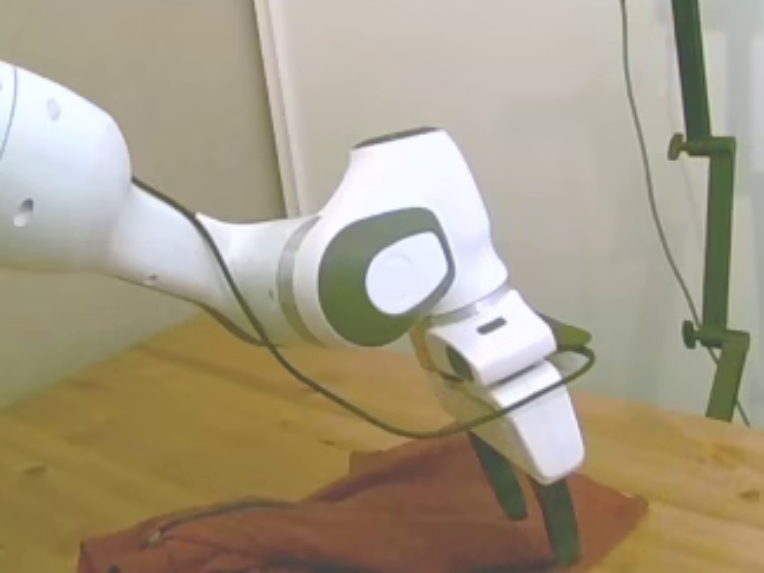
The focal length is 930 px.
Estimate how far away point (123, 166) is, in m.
0.510
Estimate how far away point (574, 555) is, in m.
0.697
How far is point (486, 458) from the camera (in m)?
0.776
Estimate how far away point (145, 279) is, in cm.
63.3
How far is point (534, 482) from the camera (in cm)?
67.8
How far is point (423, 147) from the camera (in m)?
0.648
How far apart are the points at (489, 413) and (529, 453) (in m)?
0.065
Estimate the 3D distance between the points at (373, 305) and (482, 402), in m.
0.158
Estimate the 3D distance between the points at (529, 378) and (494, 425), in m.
0.074
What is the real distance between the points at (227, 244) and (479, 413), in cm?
23.3
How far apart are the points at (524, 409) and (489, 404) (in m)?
0.067
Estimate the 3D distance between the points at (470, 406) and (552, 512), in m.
0.099
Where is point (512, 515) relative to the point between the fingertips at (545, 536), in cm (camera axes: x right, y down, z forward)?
-2.0, -0.5, 3.6
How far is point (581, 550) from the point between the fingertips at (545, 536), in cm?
5.0
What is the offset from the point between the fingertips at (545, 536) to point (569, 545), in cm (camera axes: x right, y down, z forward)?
0.6, -1.1, -5.1
